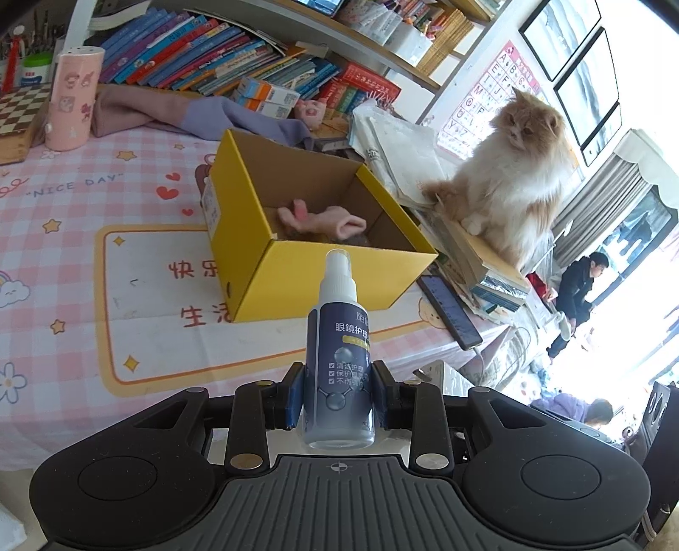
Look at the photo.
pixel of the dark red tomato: dark red tomato not visible
the dark blue spray bottle z-depth: 5 inches
